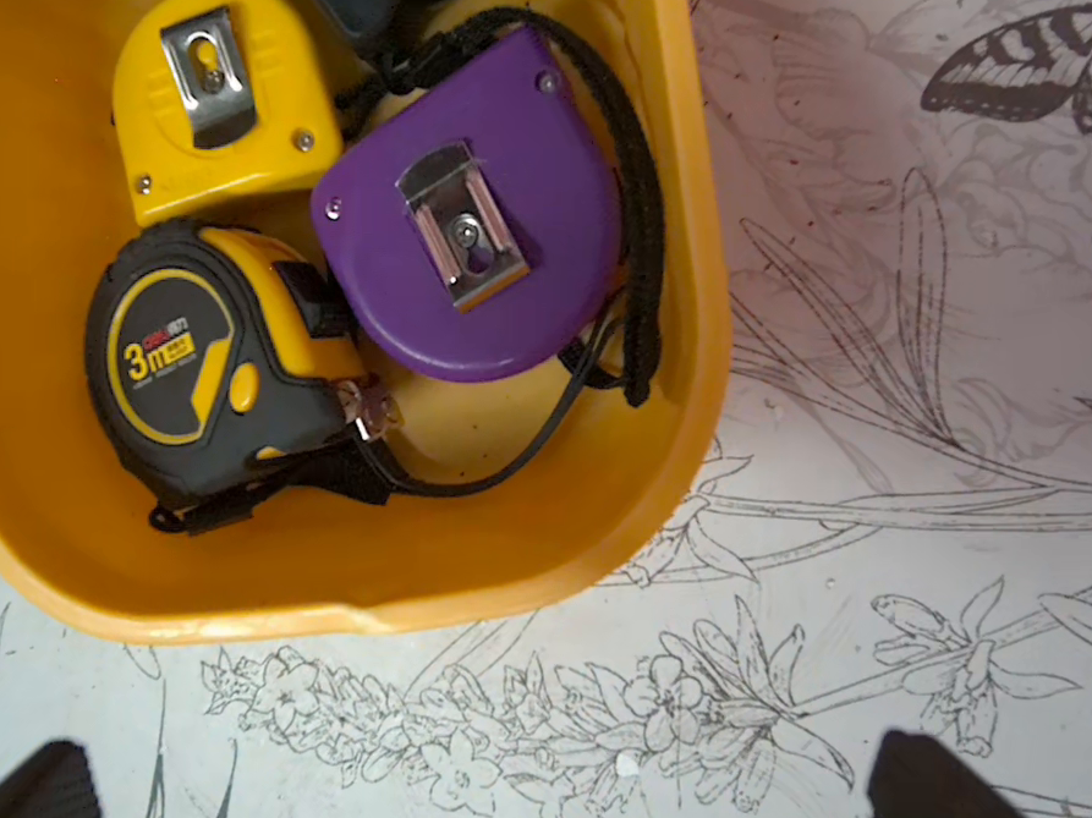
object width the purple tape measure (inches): 2.6
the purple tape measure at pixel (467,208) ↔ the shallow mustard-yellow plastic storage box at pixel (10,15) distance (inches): 4.8
